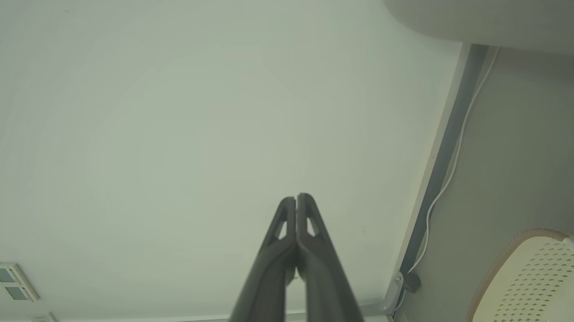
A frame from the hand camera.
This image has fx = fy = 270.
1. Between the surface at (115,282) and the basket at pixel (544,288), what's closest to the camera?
the basket at pixel (544,288)
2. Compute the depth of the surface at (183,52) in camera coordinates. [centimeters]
58.1 cm
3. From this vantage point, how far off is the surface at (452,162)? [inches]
29.4 in
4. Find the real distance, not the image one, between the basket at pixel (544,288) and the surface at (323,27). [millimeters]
652 mm
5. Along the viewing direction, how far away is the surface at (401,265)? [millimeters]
940 mm
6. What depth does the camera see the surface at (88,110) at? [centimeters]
61.0 cm
